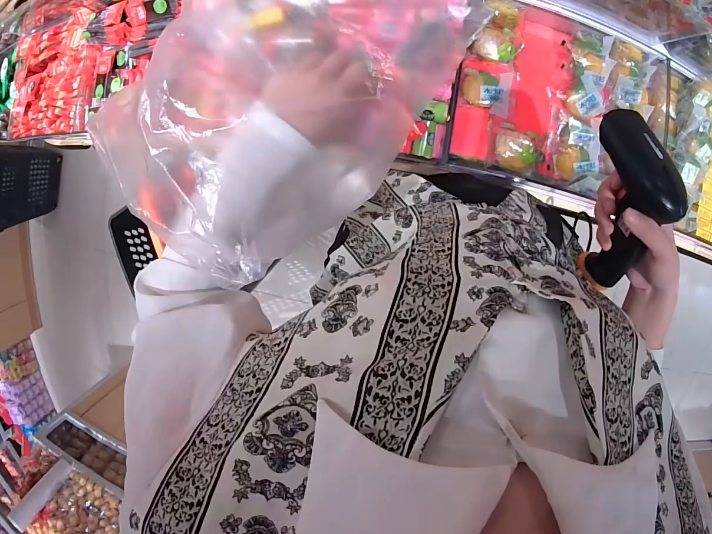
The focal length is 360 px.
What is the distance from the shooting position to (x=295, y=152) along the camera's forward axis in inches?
11.19

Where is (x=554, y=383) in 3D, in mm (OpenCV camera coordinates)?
(111, 65, 173)

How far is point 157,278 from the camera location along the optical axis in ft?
0.979

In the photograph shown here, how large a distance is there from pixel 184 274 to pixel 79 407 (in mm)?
1397

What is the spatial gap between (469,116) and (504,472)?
0.424 meters

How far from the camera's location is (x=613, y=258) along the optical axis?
0.267 meters

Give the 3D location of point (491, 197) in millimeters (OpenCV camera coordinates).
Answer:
(140, -73, 352)

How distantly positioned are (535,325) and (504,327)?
0.020m

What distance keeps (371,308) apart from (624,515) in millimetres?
187

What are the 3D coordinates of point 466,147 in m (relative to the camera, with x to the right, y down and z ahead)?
(0.145, -0.159, 0.445)

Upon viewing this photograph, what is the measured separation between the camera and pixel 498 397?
170mm

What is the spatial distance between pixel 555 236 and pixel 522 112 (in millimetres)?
187

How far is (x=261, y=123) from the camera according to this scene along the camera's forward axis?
27.7cm

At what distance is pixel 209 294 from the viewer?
30.7 centimetres

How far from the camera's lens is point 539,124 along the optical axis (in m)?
0.414

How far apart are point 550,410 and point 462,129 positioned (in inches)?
14.92

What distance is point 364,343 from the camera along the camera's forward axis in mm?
196

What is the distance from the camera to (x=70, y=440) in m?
1.018
